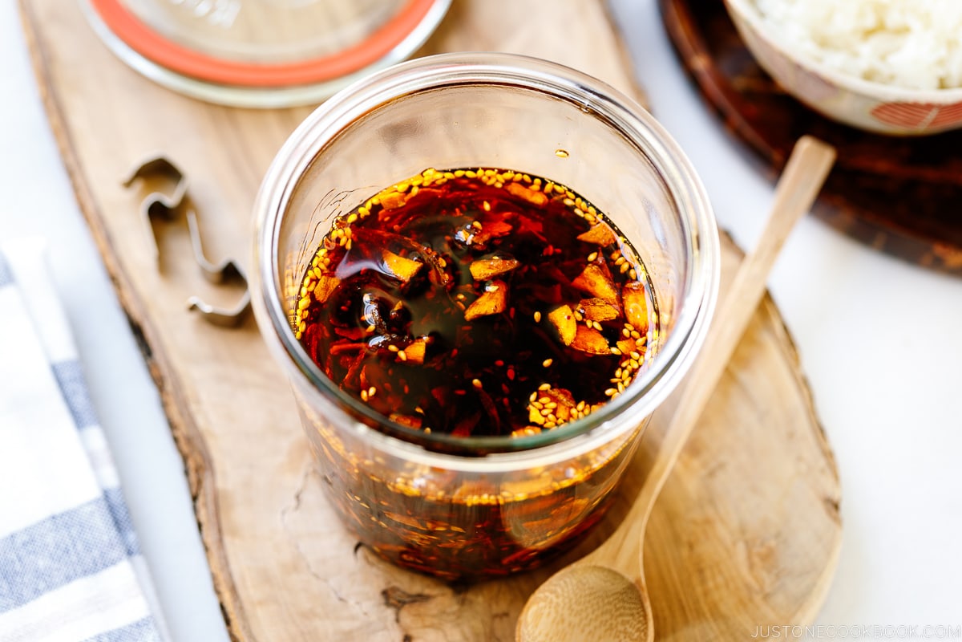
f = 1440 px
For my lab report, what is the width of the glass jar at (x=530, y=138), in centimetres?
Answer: 9.9 centimetres
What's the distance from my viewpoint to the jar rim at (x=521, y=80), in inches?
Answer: 12.7 inches
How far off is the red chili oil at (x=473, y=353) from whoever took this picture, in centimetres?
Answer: 31.6 centimetres
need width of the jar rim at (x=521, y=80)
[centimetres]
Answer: 9.7 centimetres
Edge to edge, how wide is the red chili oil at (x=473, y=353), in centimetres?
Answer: 7.6 centimetres
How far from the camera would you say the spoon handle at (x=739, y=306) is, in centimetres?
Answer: 35.3 centimetres
